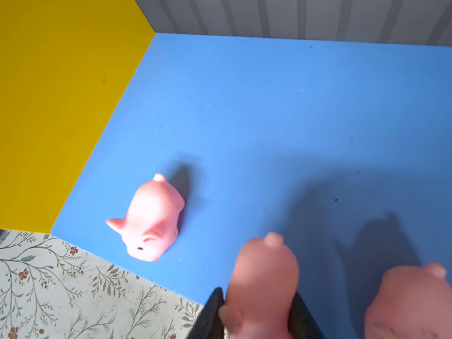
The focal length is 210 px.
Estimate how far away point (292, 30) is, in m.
0.312
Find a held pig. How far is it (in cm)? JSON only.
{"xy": [265, 272], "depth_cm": 8.1}
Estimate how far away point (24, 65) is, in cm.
13.2
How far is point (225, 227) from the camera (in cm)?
13.7
